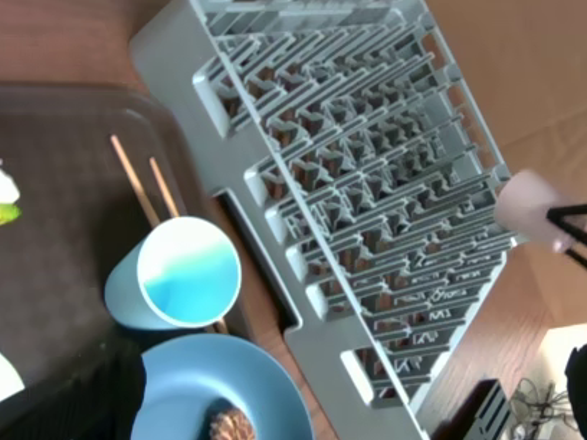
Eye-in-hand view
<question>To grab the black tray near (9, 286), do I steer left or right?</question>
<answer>Left, that's it.</answer>
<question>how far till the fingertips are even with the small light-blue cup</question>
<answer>0.235 meters more.</answer>
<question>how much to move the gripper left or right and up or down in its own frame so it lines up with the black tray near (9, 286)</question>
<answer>It's 0.234 meters left and 0.115 meters down.</answer>
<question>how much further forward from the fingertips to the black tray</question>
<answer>About 0.181 meters, forward only.</answer>
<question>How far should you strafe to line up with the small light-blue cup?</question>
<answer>It's 0.150 meters left.</answer>
